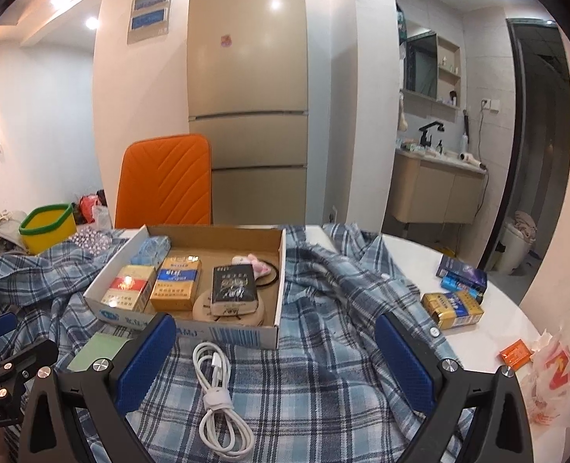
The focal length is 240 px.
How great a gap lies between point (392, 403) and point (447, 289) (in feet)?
0.74

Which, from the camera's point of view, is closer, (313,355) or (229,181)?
(313,355)

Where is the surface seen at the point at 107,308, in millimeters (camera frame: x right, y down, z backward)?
(-199, 84, -203)

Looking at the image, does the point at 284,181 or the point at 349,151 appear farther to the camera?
the point at 349,151

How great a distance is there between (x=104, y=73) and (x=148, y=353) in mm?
1938

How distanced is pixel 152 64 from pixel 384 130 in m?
1.46

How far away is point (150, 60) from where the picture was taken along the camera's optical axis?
1.07 m

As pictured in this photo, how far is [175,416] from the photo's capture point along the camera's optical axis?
140 mm

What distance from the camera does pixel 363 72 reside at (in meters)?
0.92

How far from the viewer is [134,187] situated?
0.63 meters

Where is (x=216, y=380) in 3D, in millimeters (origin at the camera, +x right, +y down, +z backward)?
(-59, 129, -172)

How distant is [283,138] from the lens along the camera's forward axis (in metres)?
0.97

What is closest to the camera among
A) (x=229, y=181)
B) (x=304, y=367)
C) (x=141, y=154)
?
(x=304, y=367)

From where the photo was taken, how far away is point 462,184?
1.19 meters

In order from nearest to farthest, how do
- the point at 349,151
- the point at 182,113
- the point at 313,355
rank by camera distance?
the point at 313,355 < the point at 349,151 < the point at 182,113

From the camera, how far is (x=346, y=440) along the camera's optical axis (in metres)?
0.13

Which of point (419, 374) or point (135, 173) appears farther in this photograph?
point (135, 173)

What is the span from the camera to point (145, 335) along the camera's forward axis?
0.08m

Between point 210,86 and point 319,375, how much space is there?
104.0 cm

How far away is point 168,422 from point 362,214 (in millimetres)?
1269

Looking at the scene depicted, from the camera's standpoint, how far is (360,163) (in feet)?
3.70

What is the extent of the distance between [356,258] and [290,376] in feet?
0.73

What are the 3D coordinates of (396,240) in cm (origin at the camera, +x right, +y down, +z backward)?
(21.7, 1.5, -43.0)
